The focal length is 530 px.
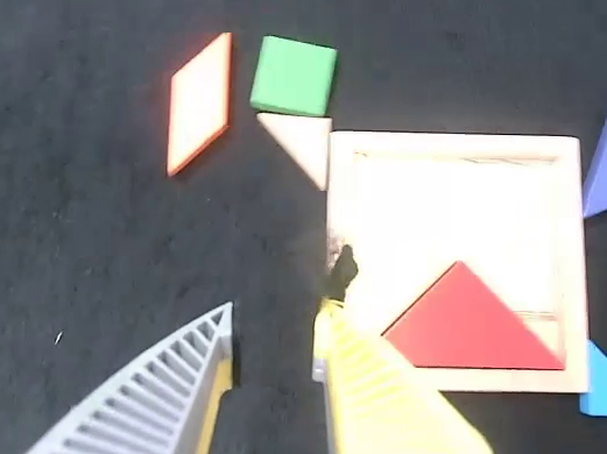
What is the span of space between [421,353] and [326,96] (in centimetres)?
12.9

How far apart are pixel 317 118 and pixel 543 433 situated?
18.1cm

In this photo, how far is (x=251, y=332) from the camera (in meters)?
0.243

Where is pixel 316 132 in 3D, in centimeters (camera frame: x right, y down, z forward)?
(0.6, -4.6, 25.7)

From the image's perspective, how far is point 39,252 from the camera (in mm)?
239

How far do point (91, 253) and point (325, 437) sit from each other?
13.7 cm

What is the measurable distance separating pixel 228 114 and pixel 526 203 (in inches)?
5.86

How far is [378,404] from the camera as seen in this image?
9.4 centimetres

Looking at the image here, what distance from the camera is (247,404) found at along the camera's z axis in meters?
0.239

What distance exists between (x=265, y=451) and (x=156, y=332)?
0.072m

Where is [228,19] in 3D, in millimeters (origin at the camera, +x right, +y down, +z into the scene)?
(-38, -105, 266)

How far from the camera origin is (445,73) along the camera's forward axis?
0.886 feet

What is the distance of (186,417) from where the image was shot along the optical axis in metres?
0.089

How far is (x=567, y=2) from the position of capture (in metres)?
0.282

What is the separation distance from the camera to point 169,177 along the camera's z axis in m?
0.250

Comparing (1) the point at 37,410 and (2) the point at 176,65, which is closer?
(1) the point at 37,410

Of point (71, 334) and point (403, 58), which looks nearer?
point (71, 334)

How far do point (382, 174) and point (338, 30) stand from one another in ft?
0.253

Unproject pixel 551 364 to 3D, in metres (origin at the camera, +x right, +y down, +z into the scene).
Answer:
(0.113, 0.063, 0.251)

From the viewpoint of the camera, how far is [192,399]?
0.093 meters

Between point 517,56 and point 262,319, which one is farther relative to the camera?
point 517,56
